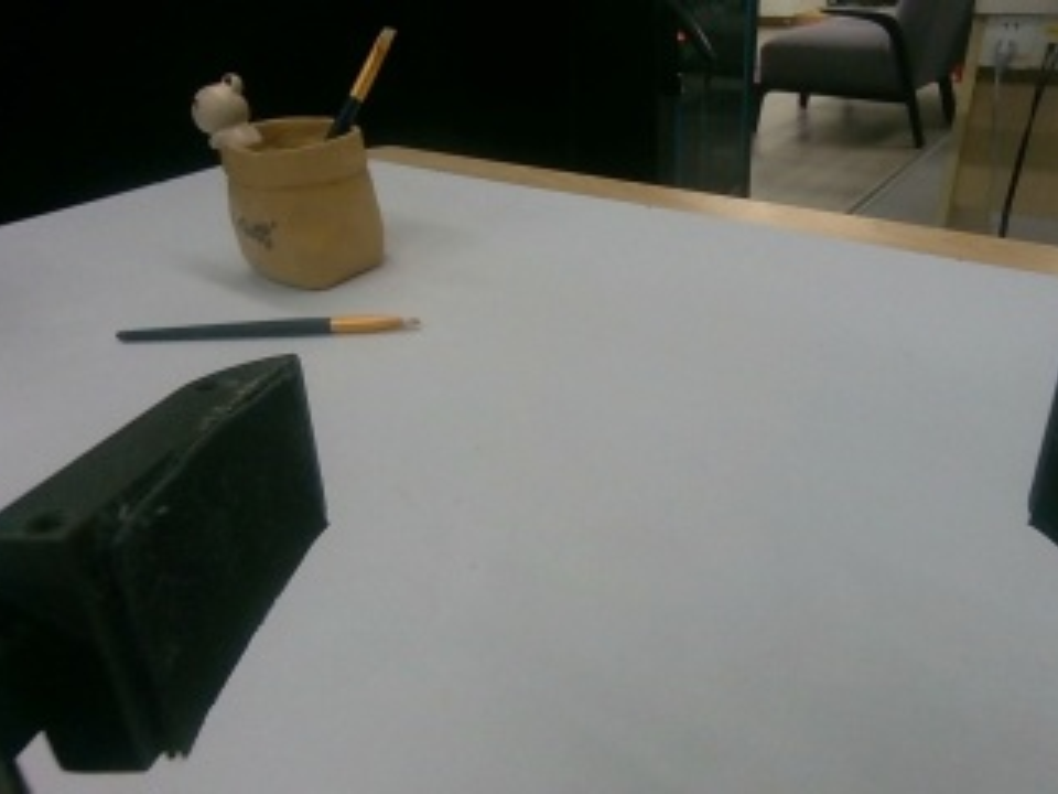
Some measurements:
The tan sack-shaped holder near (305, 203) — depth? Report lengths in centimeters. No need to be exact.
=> 37 cm
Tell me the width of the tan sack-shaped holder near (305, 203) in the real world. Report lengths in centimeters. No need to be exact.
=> 8 cm
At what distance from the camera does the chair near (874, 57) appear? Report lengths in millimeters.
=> 3008 mm
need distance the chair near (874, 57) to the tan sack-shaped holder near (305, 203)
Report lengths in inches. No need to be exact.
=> 126 in
